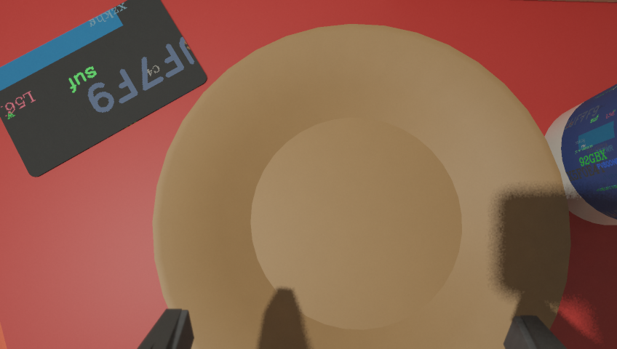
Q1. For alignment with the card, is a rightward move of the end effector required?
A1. No

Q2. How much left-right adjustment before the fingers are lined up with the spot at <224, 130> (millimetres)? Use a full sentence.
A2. Measured sideways from the fingers, the position of the spot at <224, 130> is 46 mm left.

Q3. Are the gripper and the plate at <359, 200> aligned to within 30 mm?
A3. Yes

